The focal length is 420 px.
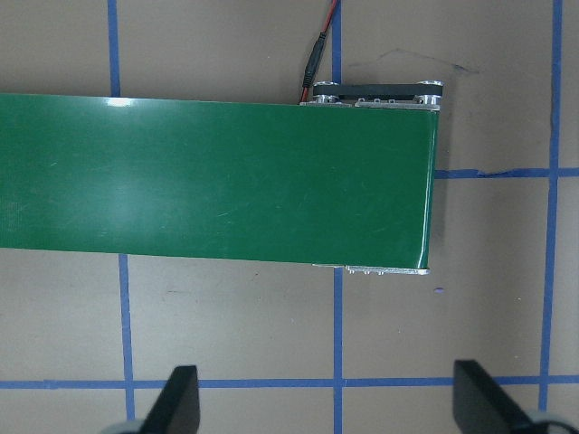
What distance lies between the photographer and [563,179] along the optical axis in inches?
18.22

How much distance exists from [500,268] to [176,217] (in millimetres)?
359

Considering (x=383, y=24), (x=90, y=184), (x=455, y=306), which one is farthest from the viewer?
(x=455, y=306)

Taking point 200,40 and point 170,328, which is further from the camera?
point 170,328

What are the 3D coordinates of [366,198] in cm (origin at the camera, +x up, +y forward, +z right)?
(1.5, 40.1, 6.9)

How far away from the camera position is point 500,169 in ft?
1.52

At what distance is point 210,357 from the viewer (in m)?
0.48

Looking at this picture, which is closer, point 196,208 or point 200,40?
point 196,208

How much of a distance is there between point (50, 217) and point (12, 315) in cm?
16.0

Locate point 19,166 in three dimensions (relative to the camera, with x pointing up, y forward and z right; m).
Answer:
(0.046, 0.404, -0.268)

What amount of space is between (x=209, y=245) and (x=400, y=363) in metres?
0.26

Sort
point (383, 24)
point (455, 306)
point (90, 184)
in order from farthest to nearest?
1. point (455, 306)
2. point (383, 24)
3. point (90, 184)

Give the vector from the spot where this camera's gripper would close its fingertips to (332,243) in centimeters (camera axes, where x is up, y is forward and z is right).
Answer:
(3.1, 24.7, 2.6)

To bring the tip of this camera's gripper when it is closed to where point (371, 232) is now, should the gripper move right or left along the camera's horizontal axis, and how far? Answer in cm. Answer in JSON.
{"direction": "right", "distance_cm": 6.3}

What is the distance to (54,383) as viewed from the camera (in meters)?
0.49

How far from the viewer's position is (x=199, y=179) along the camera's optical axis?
40.3cm

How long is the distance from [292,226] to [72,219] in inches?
8.48

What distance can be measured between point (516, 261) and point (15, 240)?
1.738 ft

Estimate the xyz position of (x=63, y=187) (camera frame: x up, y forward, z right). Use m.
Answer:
(0.026, 0.406, -0.225)

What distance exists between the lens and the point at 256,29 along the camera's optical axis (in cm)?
44.9

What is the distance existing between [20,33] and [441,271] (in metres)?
0.53

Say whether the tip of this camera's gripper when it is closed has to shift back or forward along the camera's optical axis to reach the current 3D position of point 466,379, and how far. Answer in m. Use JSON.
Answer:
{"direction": "back", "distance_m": 0.026}

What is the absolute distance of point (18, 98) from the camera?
0.40 m

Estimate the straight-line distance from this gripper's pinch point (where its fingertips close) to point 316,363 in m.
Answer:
0.34

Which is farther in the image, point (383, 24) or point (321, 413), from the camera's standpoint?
point (321, 413)

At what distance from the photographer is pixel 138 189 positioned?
40.6 cm

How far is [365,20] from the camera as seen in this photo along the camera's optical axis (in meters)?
0.45
